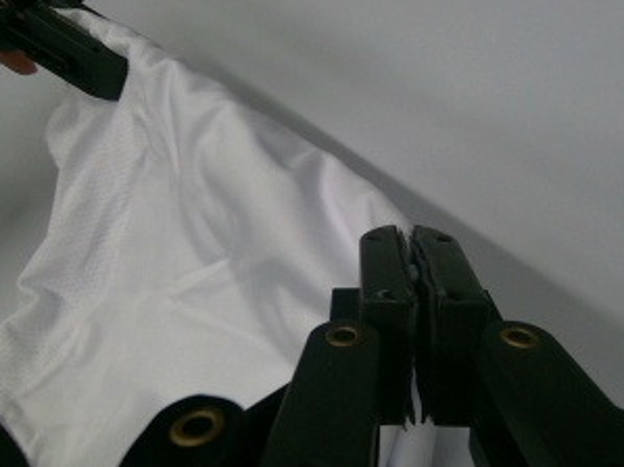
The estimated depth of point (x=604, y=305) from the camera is 6 in.
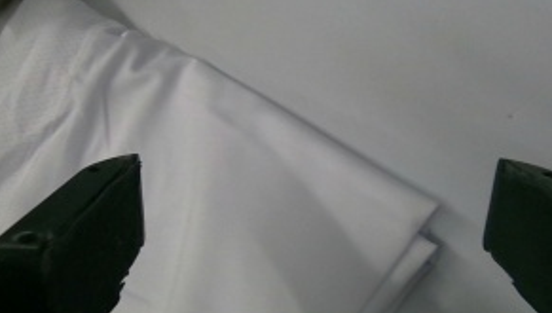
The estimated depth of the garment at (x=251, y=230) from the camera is 6 in.
